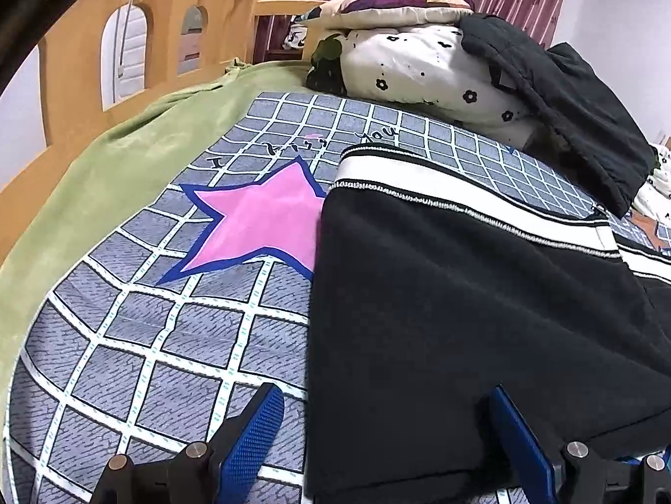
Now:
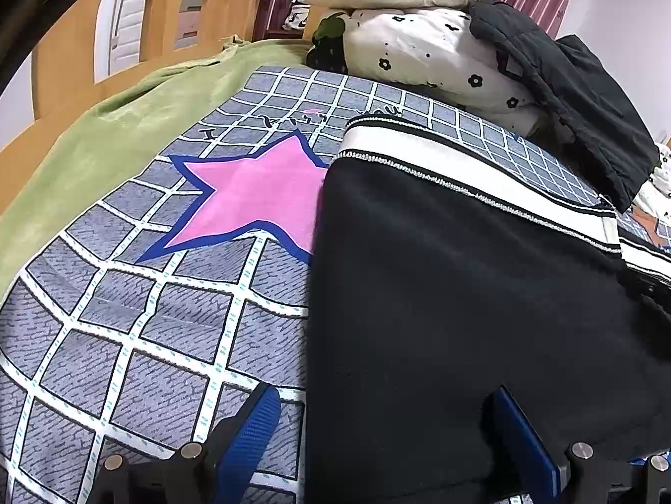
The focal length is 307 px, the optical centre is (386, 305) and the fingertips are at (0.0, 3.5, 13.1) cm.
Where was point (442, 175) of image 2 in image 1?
[434, 197]
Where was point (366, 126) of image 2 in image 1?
[359, 155]
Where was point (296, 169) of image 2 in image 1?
[298, 195]
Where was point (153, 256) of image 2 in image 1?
[171, 279]
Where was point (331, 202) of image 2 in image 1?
[331, 228]
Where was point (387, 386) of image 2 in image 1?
[382, 387]
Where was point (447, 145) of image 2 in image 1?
[437, 169]
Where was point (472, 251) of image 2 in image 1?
[464, 266]
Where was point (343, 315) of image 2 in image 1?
[343, 324]
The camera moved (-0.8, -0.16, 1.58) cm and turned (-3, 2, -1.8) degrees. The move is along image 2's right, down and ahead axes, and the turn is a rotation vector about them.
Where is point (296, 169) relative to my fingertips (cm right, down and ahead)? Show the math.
Same point in image 1: (298, 195)
Lens distortion: too large to triangulate
Estimated depth ≈ 20.3 cm
Right of the camera ≈ -6.6 cm
Down from the camera ≈ -10.0 cm
From the fingertips = (right, down, depth) − fingertips = (-6.6, -10.0, 20.3) − (0.0, 3.5, 13.1) = (-6.6, -13.5, 7.2) cm
Between the fingers? no
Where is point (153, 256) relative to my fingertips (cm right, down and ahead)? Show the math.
Same point in image 1: (171, 279)
Lens distortion: too large to triangulate
Estimated depth ≈ 12.3 cm
Right of the camera ≈ -12.0 cm
Down from the camera ≈ -2.5 cm
From the fingertips = (right, down, depth) − fingertips = (-12.0, -2.5, 12.3) − (0.0, 3.5, 13.1) = (-12.0, -6.0, -0.8) cm
Between the fingers? no
